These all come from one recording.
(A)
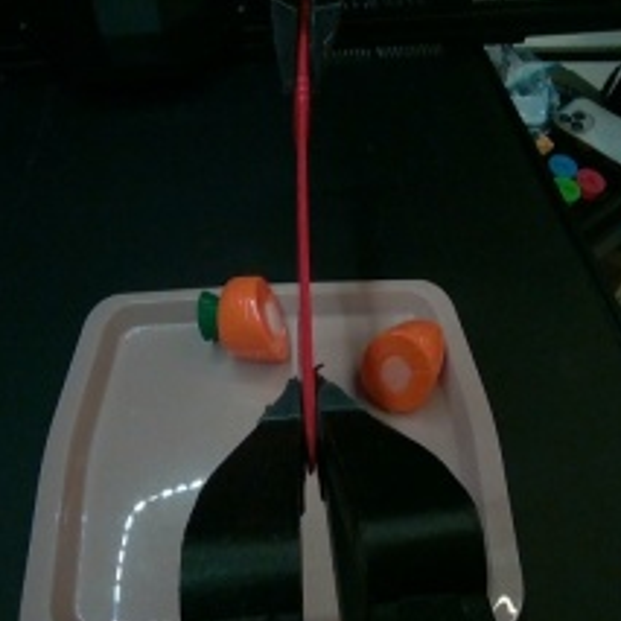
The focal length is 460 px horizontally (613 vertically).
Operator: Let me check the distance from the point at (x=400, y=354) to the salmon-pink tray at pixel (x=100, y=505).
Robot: Approximately 165mm
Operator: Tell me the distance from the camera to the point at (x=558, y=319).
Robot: Approximately 296mm
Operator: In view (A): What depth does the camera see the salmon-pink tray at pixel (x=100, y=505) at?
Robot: Approximately 224mm
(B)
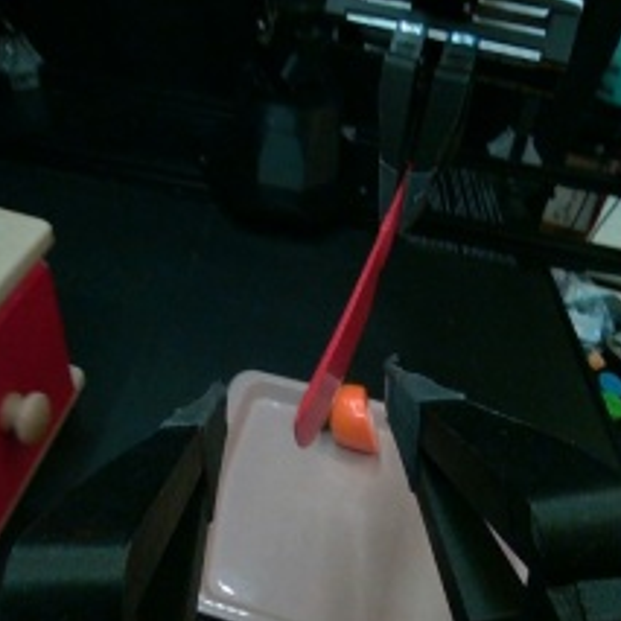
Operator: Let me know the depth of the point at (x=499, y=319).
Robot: Approximately 493mm
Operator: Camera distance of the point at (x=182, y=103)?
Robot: Approximately 732mm
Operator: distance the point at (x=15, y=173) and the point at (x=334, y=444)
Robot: Approximately 486mm
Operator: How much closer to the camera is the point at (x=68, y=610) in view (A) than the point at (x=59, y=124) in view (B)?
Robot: 449mm
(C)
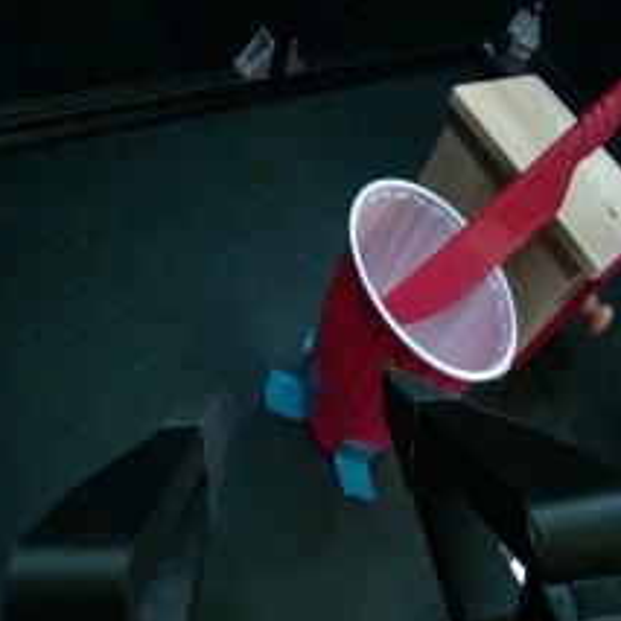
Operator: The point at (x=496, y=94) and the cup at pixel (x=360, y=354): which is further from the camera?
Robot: The point at (x=496, y=94)
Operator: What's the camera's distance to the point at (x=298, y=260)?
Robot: Approximately 359mm
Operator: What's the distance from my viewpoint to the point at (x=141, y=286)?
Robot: Approximately 296mm
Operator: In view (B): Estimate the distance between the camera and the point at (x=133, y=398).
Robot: Approximately 367mm
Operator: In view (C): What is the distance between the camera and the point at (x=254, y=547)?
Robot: Approximately 243mm
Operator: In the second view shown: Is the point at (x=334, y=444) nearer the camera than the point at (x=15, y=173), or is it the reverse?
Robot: The point at (x=334, y=444)
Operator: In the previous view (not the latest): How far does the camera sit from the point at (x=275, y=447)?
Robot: Approximately 353mm
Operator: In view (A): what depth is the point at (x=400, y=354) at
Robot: Approximately 246mm
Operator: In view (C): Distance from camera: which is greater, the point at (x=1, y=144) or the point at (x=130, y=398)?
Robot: The point at (x=1, y=144)
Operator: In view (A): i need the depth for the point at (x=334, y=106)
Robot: Approximately 402mm
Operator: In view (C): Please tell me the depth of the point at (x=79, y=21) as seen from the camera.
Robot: Approximately 310mm
